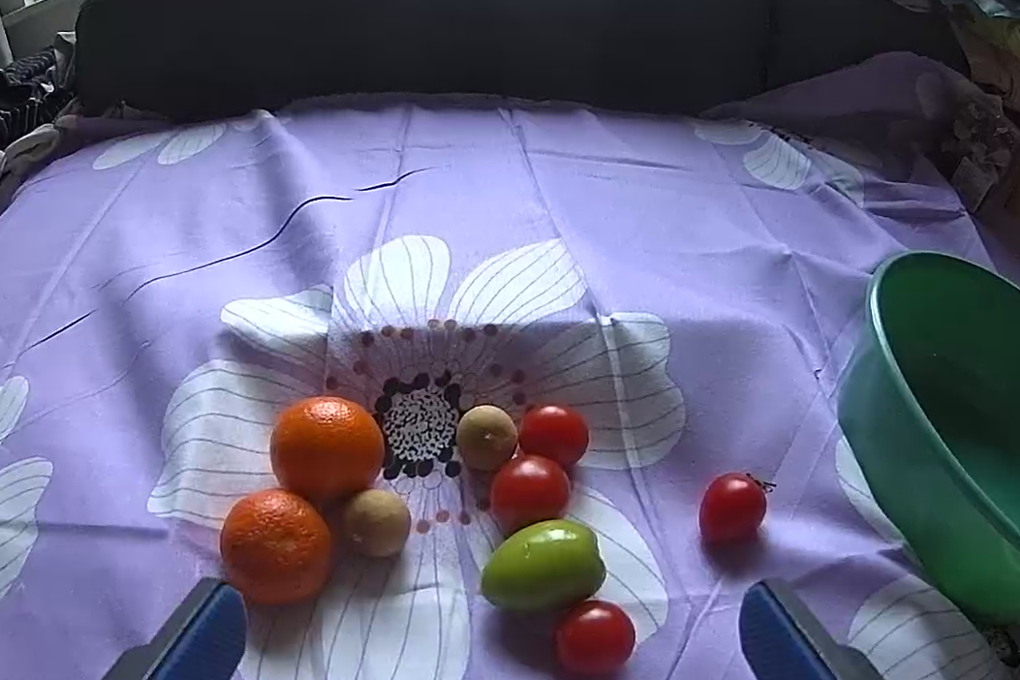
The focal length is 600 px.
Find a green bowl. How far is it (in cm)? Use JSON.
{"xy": [984, 426], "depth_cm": 27.4}
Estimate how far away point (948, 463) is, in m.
0.166
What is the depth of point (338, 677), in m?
0.188
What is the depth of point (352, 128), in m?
0.450
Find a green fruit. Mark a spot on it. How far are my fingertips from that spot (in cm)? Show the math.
Where the fingertips would meet: at (499, 571), depth ≈ 13.1 cm
Green fruit: at (543, 567), depth ≈ 19.9 cm
Forward = object depth − fingertip depth = 19.9 − 13.1 = 6.8 cm
Right of the fingertips ≈ 1.5 cm
Down from the fingertips ≈ 1.7 cm
Straight-line distance = √(forward² + right² + down²) = √(6.8² + 1.5² + 1.7²) = 7.2 cm
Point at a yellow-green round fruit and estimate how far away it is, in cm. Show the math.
Position in the image: (377, 523)
Opposite edges: (343, 523), (410, 523)
Apparent size = 410 − 343 = 67 px
Actual size ≈ 2.5 cm
Distance = focal length × actual size / apparent size = 600 × 2.5 / 67 = 22.4 cm
